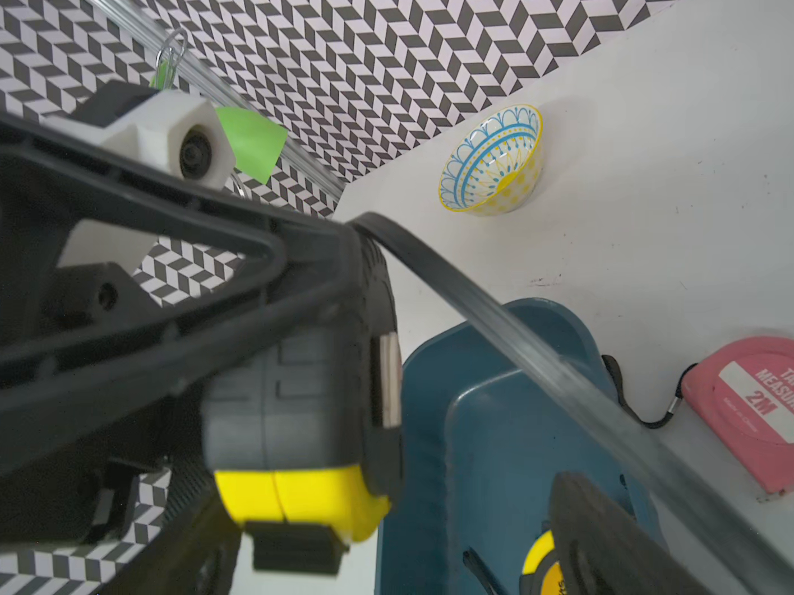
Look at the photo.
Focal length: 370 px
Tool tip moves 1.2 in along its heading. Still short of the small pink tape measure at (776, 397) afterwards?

yes

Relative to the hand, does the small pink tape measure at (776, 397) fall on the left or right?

To reach the small pink tape measure at (776, 397), the hand has to go right.

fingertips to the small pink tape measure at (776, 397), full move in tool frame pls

The fingertips will meet the small pink tape measure at (776, 397) after a gripper-frame move of 7.3 in to the right, 1.5 in down and 2.8 in forward.

